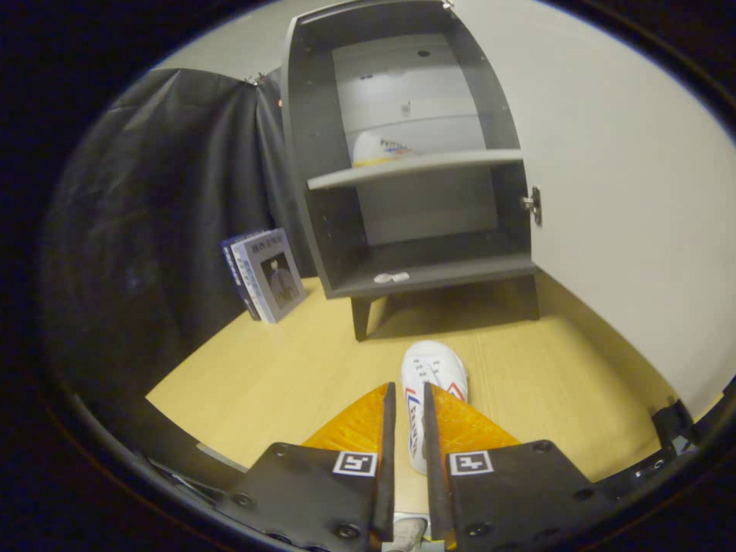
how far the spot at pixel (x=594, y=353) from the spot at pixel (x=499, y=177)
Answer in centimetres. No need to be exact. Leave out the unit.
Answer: 45
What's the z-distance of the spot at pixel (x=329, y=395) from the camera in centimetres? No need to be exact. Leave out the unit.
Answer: 35
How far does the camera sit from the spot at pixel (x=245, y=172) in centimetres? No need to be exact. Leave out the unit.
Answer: 86
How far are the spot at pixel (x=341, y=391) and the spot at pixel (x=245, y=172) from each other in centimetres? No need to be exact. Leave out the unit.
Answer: 97
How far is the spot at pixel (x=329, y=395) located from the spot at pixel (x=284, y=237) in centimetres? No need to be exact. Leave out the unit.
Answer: 51
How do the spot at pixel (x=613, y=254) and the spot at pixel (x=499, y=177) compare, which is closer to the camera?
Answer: spot at pixel (x=613, y=254)
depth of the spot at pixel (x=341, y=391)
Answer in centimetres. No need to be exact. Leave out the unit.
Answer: 35
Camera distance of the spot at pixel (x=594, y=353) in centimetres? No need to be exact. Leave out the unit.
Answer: 25
